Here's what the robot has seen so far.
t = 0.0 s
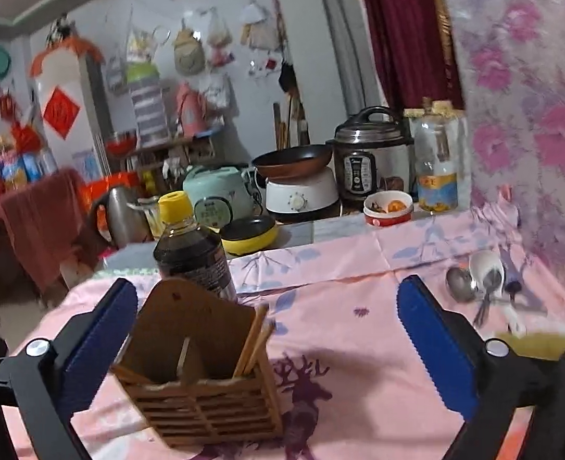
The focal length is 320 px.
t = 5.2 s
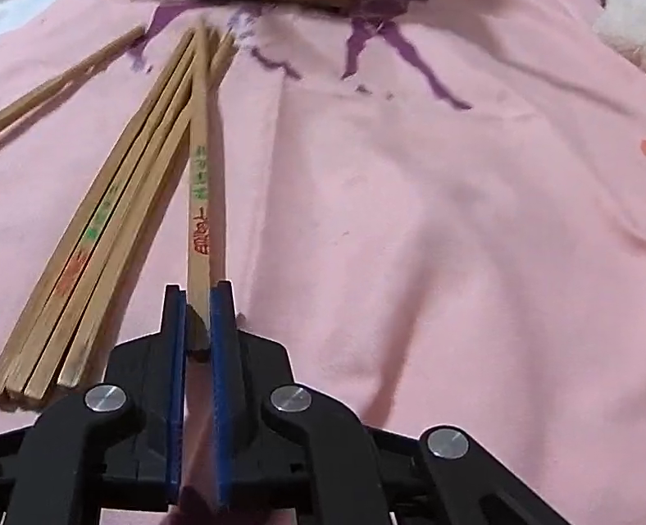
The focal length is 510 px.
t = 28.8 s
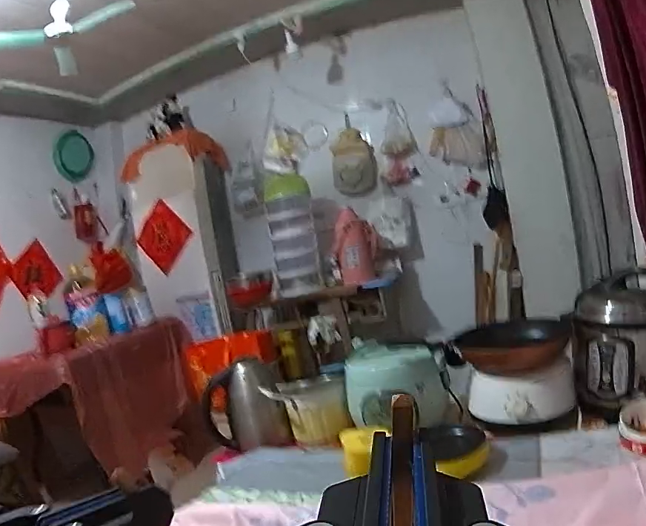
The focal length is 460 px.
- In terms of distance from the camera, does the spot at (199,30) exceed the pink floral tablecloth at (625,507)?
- Yes
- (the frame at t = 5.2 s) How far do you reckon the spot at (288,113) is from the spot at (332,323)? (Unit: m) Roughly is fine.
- 0.1 metres
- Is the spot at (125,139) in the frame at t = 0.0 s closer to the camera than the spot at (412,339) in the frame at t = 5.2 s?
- No
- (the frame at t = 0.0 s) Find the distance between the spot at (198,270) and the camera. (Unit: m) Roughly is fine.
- 0.3 metres
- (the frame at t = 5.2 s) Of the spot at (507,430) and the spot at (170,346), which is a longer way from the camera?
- The spot at (507,430)
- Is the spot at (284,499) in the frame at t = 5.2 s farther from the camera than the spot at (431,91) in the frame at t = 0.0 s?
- No
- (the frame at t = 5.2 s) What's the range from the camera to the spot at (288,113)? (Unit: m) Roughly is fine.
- 0.2 metres
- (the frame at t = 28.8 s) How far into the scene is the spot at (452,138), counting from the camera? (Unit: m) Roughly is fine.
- 2.3 metres
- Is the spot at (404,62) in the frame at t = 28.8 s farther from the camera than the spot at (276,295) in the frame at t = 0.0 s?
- Yes
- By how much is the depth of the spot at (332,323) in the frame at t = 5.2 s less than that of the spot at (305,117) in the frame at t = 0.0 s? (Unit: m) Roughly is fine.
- 2.0 metres
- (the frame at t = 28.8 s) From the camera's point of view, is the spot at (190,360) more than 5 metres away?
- No
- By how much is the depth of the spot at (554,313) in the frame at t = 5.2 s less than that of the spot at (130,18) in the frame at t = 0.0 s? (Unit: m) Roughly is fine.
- 1.8 metres
